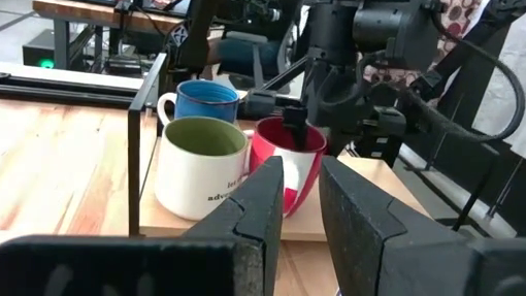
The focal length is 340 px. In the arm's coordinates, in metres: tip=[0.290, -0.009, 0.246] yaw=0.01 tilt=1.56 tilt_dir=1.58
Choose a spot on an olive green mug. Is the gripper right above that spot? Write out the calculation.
Olive green mug: at (200, 164)
Spot straight below the gripper: below the image
Offset right in the image ~ -0.064 m
Offset up in the image ~ 0.208 m
Image right, in the arm's axes = (cos(yaw), sin(yaw)) = (cos(0.01), sin(0.01)) = (1.000, 0.010)
Image up, in the arm's axes = (-sin(yaw), cos(yaw)) = (-0.010, 1.000)
Move = offset right * image right + offset up * image up = -0.064 * (1.000, 0.010) + 0.208 * (-0.010, 1.000) = (-0.066, 0.207) m
New position = tip + move = (0.290, -0.009) + (-0.066, 0.207) = (0.224, 0.198) m
Distance to move = sqrt((-0.066)**2 + 0.207**2) = 0.217 m
Lined up (within 0.02 m)? 0.217 >= 0.02, so no
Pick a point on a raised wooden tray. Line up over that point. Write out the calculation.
Raised wooden tray: at (293, 224)
Spot straight below the gripper: below the image
Offset right in the image ~ 0.053 m
Offset up in the image ~ 0.243 m
Image right, in the arm's axes = (cos(yaw), sin(yaw)) = (cos(0.01), sin(0.01)) = (1.000, 0.010)
Image up, in the arm's axes = (-sin(yaw), cos(yaw)) = (-0.010, 1.000)
Move = offset right * image right + offset up * image up = 0.053 * (1.000, 0.010) + 0.243 * (-0.010, 1.000) = (0.051, 0.244) m
New position = tip + move = (0.290, -0.009) + (0.051, 0.244) = (0.341, 0.235) m
Distance to move = sqrt(0.051**2 + 0.244**2) = 0.249 m
Already lined up (within 0.02 m)? 0.249 >= 0.02, so no
